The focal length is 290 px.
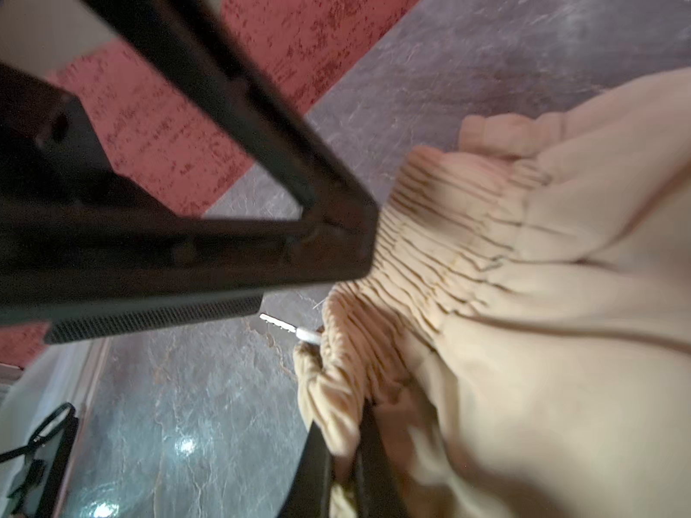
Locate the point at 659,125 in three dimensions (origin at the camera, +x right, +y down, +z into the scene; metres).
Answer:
(0.100, -0.040, 0.095)

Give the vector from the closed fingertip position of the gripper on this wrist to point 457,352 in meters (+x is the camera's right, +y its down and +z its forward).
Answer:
(0.043, -0.018, 0.007)

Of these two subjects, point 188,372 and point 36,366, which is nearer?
point 188,372

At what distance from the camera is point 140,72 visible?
31.0cm

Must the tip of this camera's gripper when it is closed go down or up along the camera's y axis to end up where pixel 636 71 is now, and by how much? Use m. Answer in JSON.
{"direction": "up", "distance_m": 0.128}

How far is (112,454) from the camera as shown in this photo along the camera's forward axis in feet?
0.73

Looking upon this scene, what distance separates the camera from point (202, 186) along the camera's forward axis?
0.40m

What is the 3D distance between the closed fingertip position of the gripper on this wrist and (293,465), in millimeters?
60

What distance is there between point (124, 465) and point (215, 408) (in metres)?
0.10

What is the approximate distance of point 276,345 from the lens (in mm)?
178

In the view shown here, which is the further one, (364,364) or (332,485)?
(364,364)

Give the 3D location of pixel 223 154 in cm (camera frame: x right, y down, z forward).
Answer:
(-16.8, -13.4, 38.9)

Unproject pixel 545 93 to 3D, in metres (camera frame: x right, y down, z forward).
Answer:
(0.106, -0.082, 0.155)

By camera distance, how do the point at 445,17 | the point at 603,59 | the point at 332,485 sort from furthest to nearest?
the point at 445,17 > the point at 603,59 > the point at 332,485

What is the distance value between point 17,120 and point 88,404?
321 mm

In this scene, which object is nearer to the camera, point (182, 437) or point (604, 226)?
point (604, 226)

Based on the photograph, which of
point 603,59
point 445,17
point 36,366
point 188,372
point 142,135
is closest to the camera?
point 603,59

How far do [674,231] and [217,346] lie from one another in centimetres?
23.6

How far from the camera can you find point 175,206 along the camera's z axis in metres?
0.41

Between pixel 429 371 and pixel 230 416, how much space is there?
127mm

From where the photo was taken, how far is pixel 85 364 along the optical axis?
34.0 cm

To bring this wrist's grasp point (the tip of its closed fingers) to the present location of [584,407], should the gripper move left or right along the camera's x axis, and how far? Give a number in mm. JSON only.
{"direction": "right", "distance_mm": 65}

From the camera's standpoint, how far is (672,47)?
129mm

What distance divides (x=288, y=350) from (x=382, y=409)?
0.08 metres

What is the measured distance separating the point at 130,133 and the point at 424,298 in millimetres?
398

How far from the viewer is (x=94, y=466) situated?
22.8 centimetres

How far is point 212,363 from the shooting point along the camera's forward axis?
20.5cm
